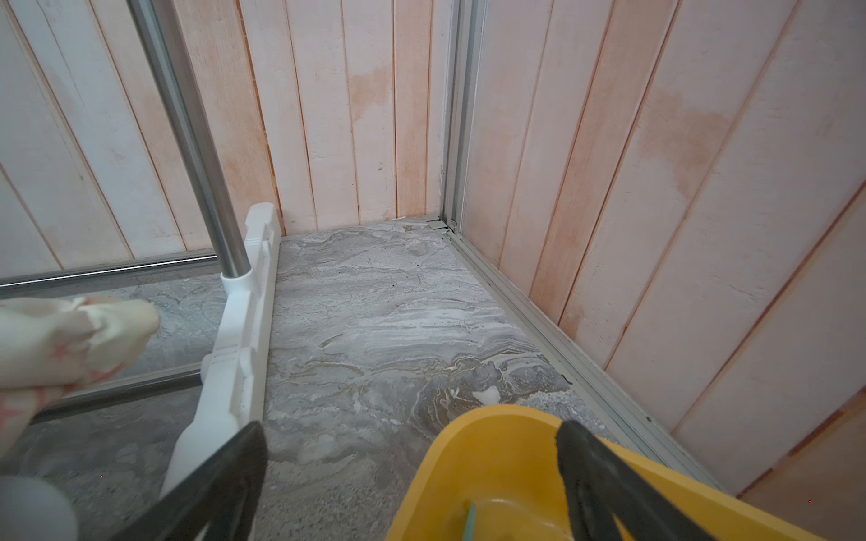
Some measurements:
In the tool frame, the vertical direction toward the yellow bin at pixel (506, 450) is down.
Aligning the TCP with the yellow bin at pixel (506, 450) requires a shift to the right.
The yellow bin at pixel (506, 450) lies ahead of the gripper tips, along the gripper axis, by 4.5 cm.
